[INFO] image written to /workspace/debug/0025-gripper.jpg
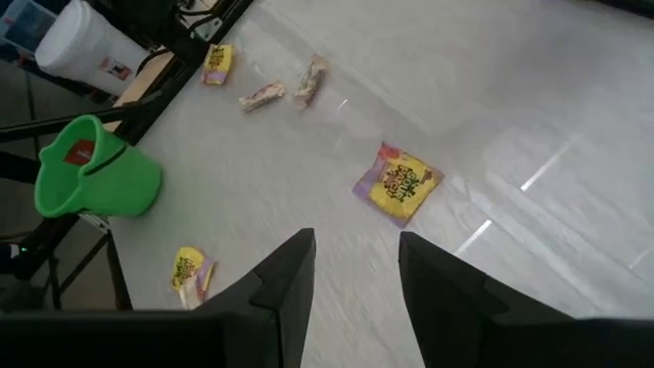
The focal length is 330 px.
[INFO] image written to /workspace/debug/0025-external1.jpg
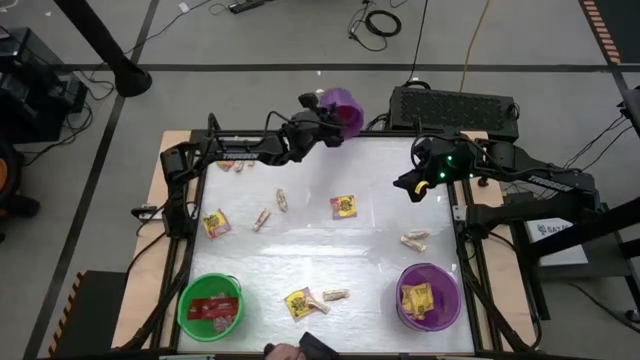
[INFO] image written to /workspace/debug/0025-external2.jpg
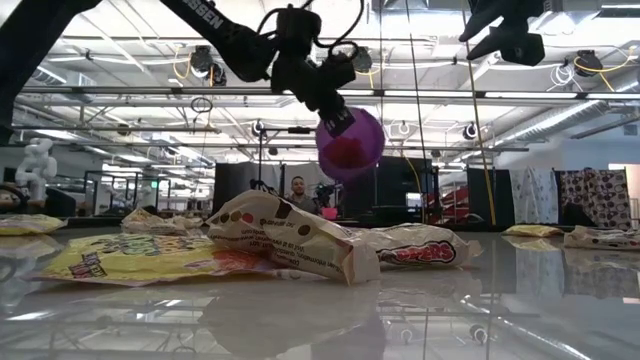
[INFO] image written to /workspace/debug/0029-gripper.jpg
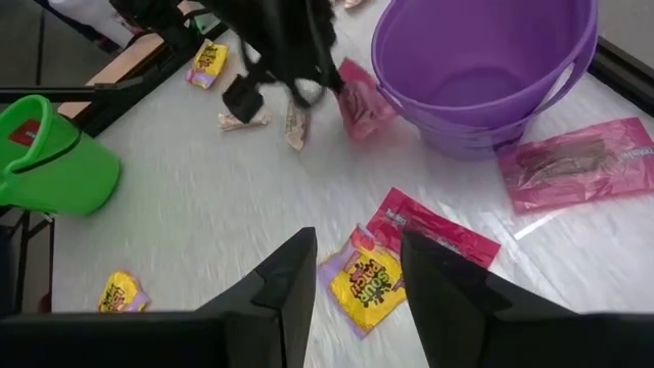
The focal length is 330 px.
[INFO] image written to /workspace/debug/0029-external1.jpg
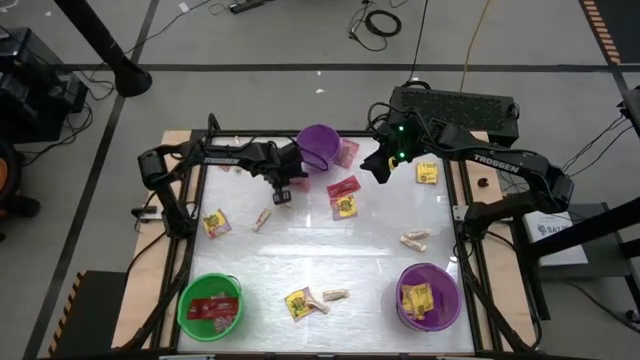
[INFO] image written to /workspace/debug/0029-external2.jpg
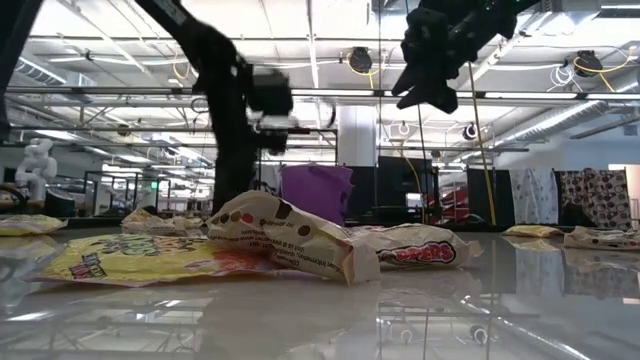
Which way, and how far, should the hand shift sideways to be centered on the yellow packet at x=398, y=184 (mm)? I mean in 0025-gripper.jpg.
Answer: 68 to the right
